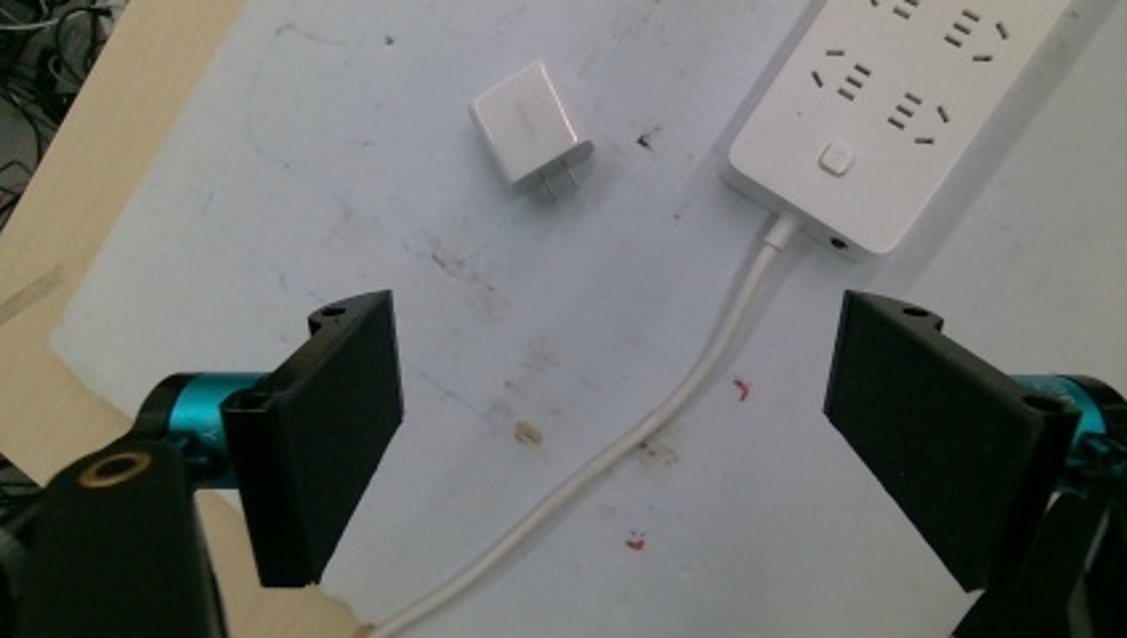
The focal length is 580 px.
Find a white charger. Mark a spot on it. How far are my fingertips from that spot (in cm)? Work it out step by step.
Where the fingertips would meet: pixel (612, 357), depth ≈ 11.4 cm
White charger: pixel (538, 139), depth ≈ 27.9 cm
Forward = object depth − fingertip depth = 27.9 − 11.4 = 16.5 cm
Right of the fingertips ≈ -2.2 cm
Down from the fingertips ≈ -9.4 cm
Distance = √(forward² + right² + down²) = √(16.5² + (-2.2)² + (-9.4)²) = 19.1 cm
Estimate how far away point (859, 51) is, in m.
0.256
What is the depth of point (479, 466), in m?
0.311
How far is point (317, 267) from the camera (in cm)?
32.6
